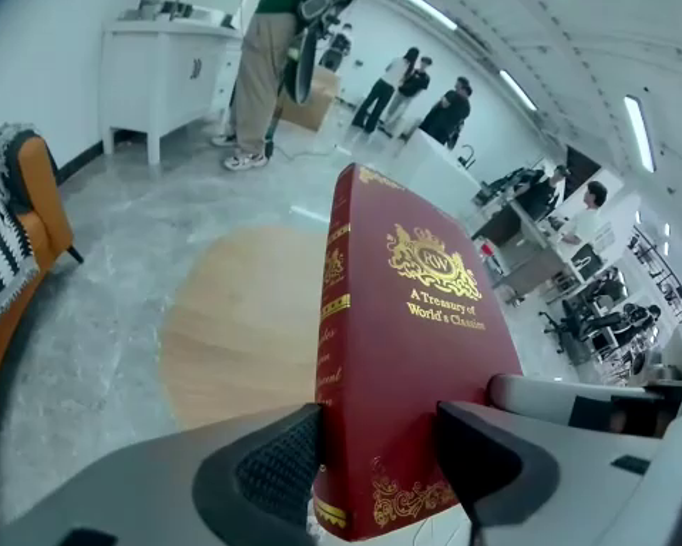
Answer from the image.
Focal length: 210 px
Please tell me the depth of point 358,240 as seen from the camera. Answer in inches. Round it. roughly 5 in
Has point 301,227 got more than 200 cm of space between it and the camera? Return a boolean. false
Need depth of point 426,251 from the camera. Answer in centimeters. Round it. roughly 14 cm
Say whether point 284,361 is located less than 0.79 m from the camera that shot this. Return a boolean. true
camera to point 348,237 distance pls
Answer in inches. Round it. roughly 5 in
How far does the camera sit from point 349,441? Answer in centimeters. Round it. roughly 7 cm
